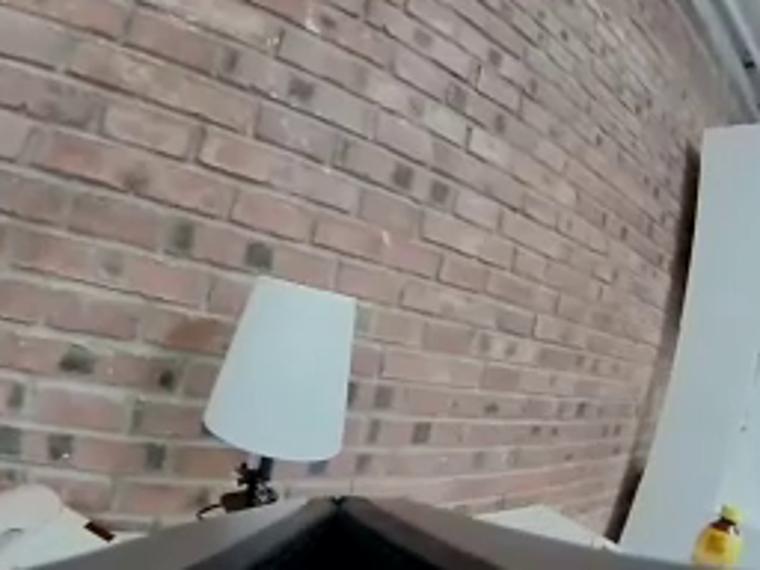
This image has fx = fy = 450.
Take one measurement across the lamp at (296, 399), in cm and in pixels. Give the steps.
Actual size ≈ 14.2 cm
Opposite edges: (214, 391), (346, 404)
Apparent size = √((346 − 214)² + (404 − 391)²) = 133 px
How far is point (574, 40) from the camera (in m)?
0.920
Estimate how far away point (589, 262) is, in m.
1.007
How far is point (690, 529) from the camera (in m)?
1.081
